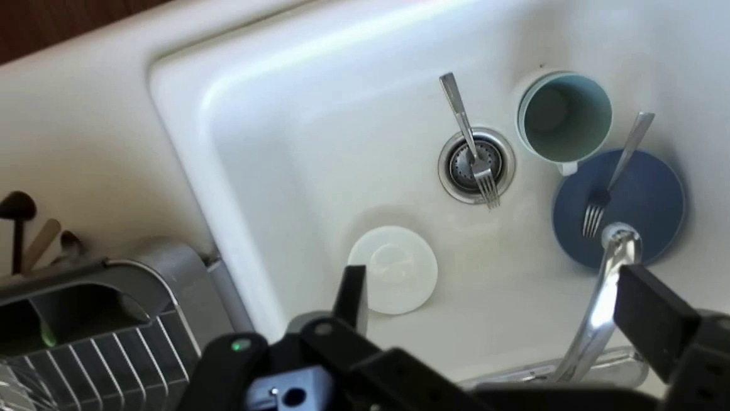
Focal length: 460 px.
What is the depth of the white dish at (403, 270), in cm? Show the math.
Actual size ≈ 13.7 cm
Edge pixels: (376, 228), (414, 309)
Apparent size = √((414 − 376)² + (309 − 228)²) = 89 px
Distance = focal length × actual size / apparent size = 460 × 13.7 / 89 = 70.8 cm
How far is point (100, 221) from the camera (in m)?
0.540
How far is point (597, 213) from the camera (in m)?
0.636
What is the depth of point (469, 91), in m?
0.647
